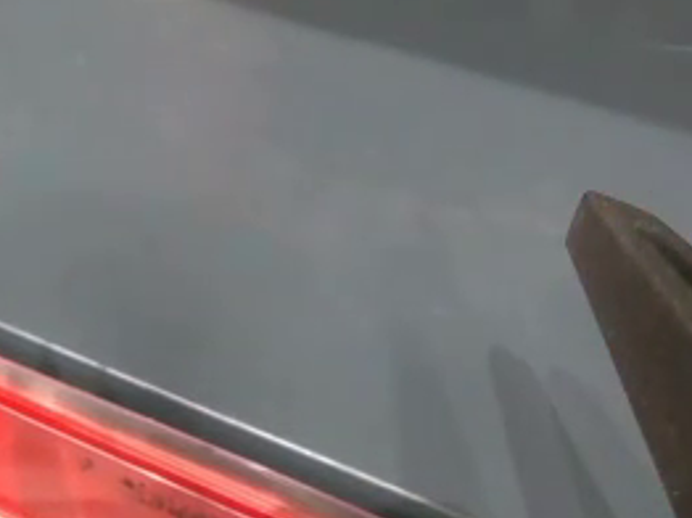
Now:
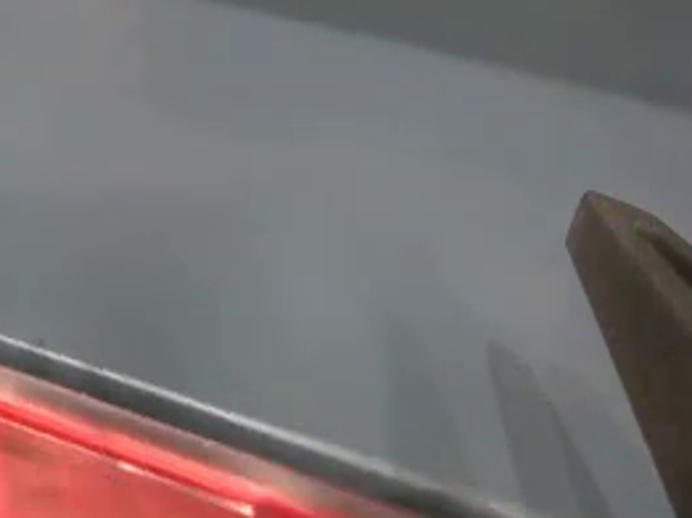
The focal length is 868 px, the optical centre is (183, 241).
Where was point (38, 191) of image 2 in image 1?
[168, 240]
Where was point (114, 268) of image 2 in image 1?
[251, 331]
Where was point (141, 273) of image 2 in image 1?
[280, 339]
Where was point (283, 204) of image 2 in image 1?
[432, 272]
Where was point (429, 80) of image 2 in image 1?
[586, 143]
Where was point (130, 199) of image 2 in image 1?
[267, 255]
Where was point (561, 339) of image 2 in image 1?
out of view
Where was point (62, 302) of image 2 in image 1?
[195, 366]
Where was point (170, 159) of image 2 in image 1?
[308, 214]
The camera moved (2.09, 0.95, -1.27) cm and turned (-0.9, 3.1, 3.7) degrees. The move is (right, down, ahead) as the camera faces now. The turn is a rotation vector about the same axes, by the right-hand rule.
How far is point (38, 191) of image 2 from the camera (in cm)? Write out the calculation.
Same point in image 1: (168, 240)
Lens distortion: small
With the camera's turn undone = (168, 240) rotated by (0.9, -3.1, -3.7) degrees = (120, 229)
Parallax in x = 120 - 38 = 82 px
Pixels from centre = 120 - 183 = -63 px
Depth = (focal length * move right - pixels from centre * move ahead) / parallax = (868 * 2.09 - (-63) * (-1.27)) / 82 = (1814.12 - 80.01) / 82 = 1734.11 / 82 = 21.1 cm
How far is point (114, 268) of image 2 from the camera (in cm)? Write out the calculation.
Same point in image 1: (251, 331)
Lens distortion: small
With the camera's turn undone = (251, 331) rotated by (0.9, -3.1, -3.7) degrees = (209, 314)
Parallax in x = 209 - 114 = 95 px
Pixels from centre = 209 - 183 = 26 px
Depth = (focal length * move right - pixels from centre * move ahead) / parallax = (868 * 2.09 - 26 * (-1.27)) / 95 = (1814.12 - (-33.02)) / 95 = 1847.14 / 95 = 19.4 cm
